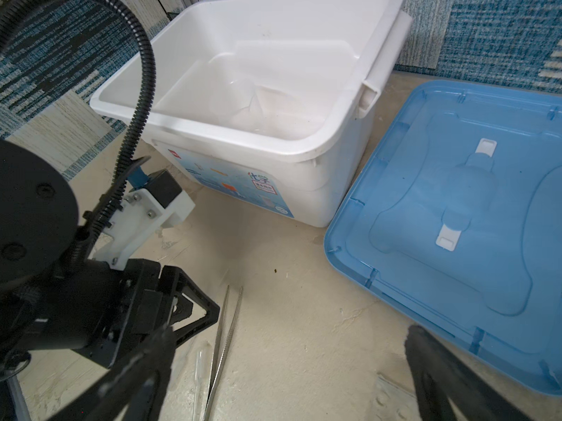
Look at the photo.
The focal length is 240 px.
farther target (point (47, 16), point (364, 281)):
point (47, 16)
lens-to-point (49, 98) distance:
54 centimetres
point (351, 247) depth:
29 centimetres
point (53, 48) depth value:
51 centimetres
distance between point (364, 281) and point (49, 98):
73 centimetres
